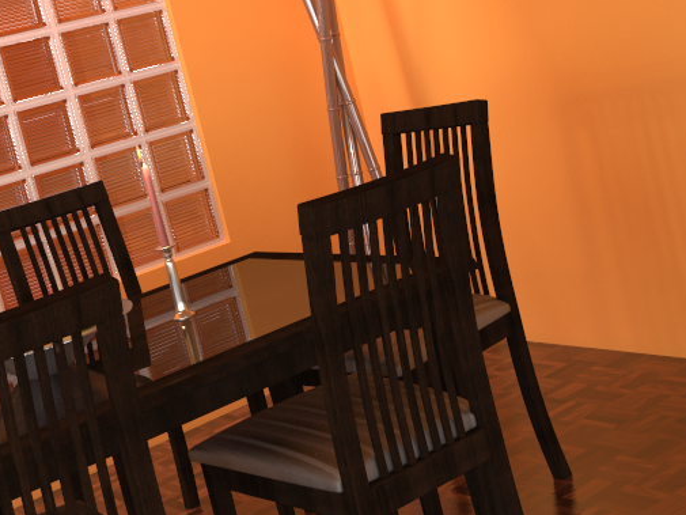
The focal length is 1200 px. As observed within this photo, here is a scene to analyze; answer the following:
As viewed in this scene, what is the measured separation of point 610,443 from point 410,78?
132 cm

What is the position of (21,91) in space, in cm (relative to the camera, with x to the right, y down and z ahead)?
(-85, -44, 311)

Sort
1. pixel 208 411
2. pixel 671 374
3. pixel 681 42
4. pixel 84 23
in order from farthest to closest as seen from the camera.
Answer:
pixel 84 23
pixel 671 374
pixel 681 42
pixel 208 411

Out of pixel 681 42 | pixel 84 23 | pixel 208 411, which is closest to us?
pixel 208 411

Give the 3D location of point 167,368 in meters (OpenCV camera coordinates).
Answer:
(-0.27, 0.17, 1.84)

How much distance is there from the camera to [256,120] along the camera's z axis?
140 inches

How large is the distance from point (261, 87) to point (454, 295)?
1850 millimetres

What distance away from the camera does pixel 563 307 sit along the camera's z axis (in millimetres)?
3391

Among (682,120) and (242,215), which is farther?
(242,215)

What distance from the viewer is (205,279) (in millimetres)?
2470

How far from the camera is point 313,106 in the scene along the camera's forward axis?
3669 millimetres

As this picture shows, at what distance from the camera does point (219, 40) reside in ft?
11.4

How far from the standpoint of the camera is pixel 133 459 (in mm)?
1510

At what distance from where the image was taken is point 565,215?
3.27m

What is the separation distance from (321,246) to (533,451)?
1271 mm

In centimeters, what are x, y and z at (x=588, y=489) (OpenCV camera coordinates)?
(48, 46, 250)

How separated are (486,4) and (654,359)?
1011 mm

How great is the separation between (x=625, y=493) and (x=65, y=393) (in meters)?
1.37

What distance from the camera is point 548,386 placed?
313 cm

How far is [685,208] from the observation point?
9.76 ft

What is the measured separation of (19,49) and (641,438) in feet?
5.92

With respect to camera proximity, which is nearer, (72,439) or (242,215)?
(72,439)
